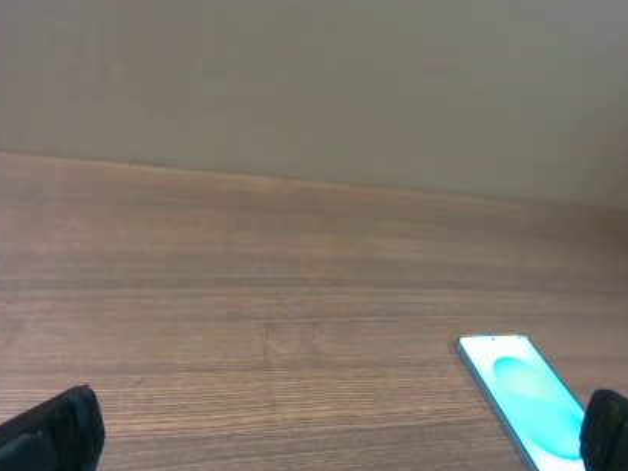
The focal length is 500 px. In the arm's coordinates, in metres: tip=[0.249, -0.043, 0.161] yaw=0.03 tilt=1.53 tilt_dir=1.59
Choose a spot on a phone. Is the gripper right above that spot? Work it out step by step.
Phone: pixel (535, 404)
Going straight down, the gripper lands: below the image
Gap right in the image ≈ 0.174 m
Gap up in the image ≈ 0.189 m
Image right, in the arm's axes = (cos(yaw), sin(yaw)) = (cos(0.03), sin(0.03)) = (1.000, 0.030)
Image up, in the arm's axes = (-sin(yaw), cos(yaw)) = (-0.030, 1.000)
Move = gap right * image right + gap up * image up = 0.174 * (1.000, 0.030) + 0.189 * (-0.030, 1.000) = (0.168, 0.194) m
Target = tip + move = (0.249, -0.043) + (0.168, 0.194) = (0.417, 0.151) m
Distance to move = sqrt(0.168^2 + 0.194^2) = 0.257 m
Lined up (within 0.02 m)? 0.257 >= 0.02, so no
